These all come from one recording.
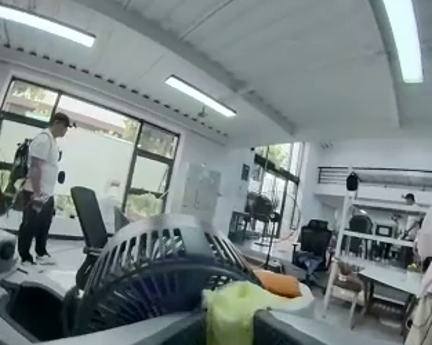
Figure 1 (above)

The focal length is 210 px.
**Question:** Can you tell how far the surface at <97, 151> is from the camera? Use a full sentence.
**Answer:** The surface at <97, 151> is at a depth of 390 centimeters.

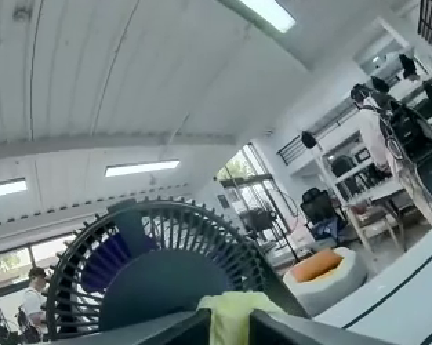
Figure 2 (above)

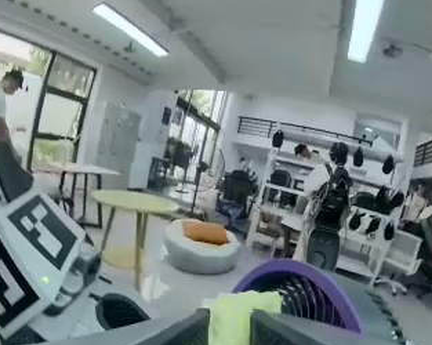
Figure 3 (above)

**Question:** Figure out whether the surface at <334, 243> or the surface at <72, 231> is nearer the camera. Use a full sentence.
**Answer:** The surface at <72, 231> and the surface at <334, 243> differ in depth, and the closer of them is the surface at <72, 231>.

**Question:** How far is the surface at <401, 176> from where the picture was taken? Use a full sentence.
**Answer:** Relative to the camera, the surface at <401, 176> sits at a depth of 247 centimeters.

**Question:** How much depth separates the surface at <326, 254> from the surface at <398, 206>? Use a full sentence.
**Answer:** From the camera, the surface at <398, 206> is more distant than the surface at <326, 254> by 59 centimeters.

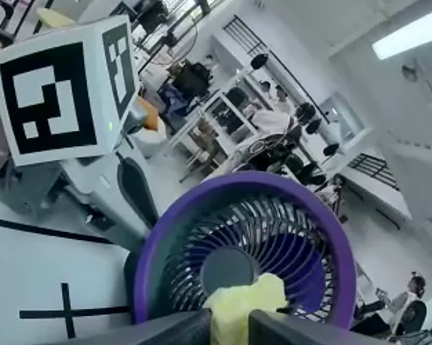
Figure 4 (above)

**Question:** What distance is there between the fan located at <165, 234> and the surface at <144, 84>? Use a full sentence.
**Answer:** The 3D distance between the fan located at <165, 234> and the surface at <144, 84> comes to 386 centimeters.

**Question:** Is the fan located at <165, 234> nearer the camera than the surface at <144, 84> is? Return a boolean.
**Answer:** True

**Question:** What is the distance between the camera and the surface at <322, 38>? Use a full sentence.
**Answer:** The distance from the camera to the surface at <322, 38> is 300 centimeters.

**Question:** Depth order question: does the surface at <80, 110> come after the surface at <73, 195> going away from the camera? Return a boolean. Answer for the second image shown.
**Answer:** False

